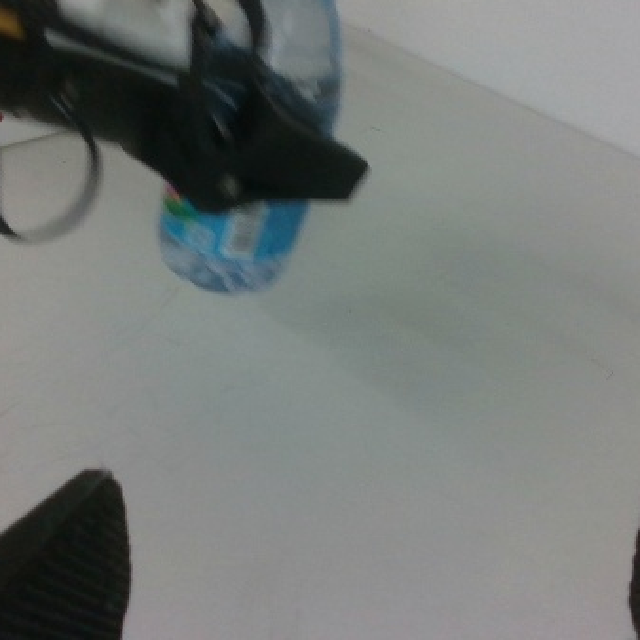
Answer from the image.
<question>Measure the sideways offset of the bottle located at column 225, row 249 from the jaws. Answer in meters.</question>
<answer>left by 0.058 meters</answer>
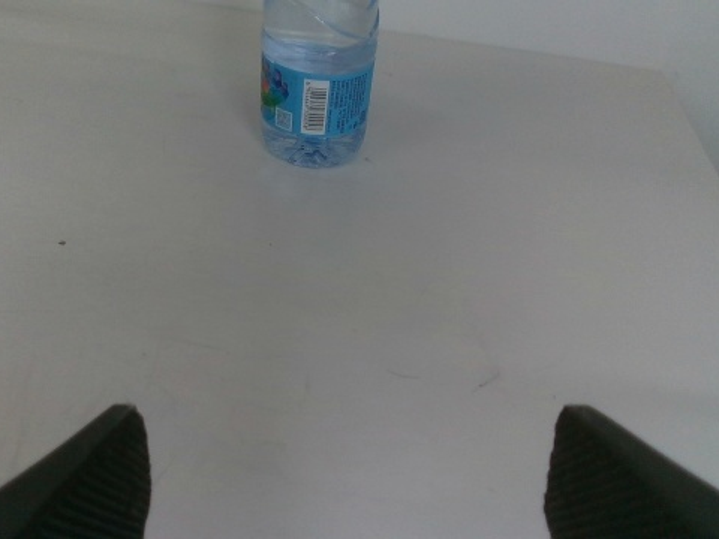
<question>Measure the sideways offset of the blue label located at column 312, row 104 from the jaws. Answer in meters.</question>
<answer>left by 0.011 meters</answer>
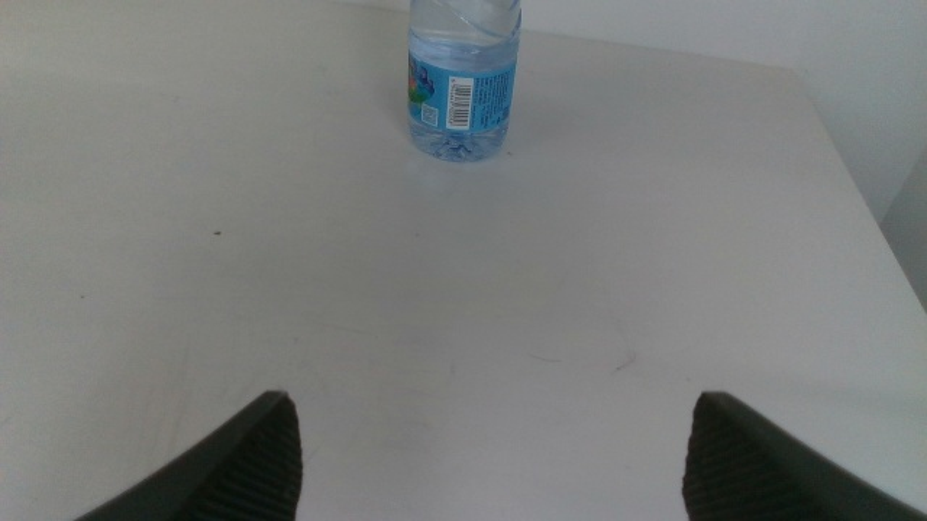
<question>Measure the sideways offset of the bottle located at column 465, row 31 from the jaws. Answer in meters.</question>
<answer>left by 0.007 meters</answer>
